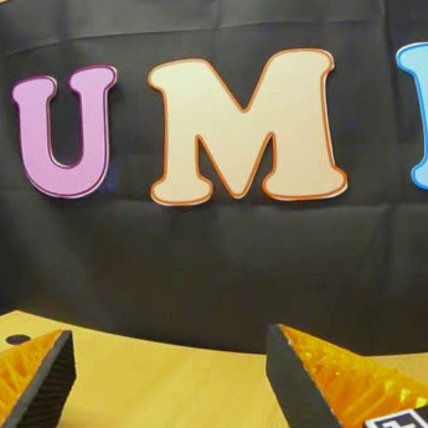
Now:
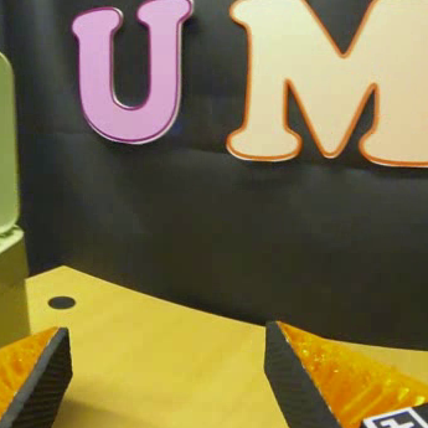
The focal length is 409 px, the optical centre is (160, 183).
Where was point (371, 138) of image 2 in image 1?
[271, 178]
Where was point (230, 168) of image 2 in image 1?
[154, 213]
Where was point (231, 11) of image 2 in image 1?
[149, 78]
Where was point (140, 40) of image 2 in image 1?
[73, 106]
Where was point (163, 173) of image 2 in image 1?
[97, 221]
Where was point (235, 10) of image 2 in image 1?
[152, 77]
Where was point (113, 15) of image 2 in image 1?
[48, 84]
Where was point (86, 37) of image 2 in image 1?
[25, 104]
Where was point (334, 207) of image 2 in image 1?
[247, 239]
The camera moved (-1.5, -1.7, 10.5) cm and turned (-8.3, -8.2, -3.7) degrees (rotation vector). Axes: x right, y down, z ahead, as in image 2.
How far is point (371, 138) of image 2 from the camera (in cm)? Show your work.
Same point in image 1: (271, 178)
Lens distortion: too large to triangulate
Depth ≈ 53.0 cm
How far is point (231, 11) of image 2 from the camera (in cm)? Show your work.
Same point in image 1: (149, 78)
Lens distortion: too large to triangulate
Depth ≈ 62.7 cm
